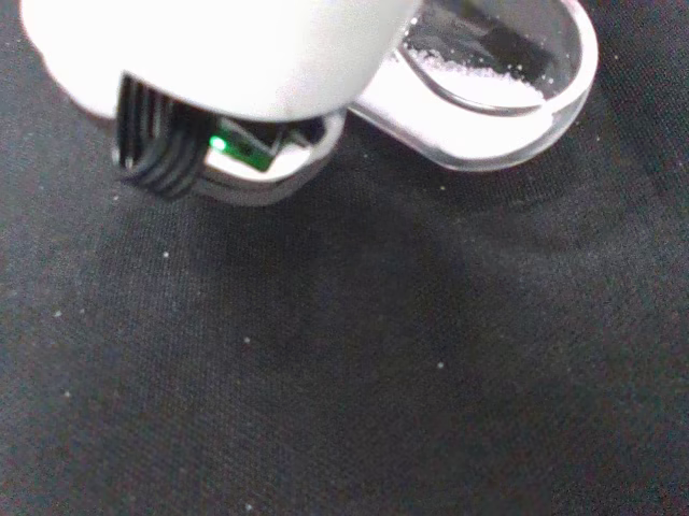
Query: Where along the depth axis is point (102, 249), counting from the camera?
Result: About 11.3 cm from the camera.
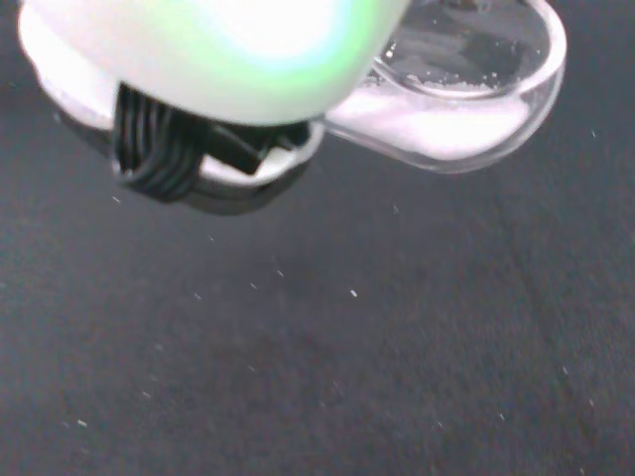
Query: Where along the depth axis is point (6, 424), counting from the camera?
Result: About 20.1 cm from the camera.
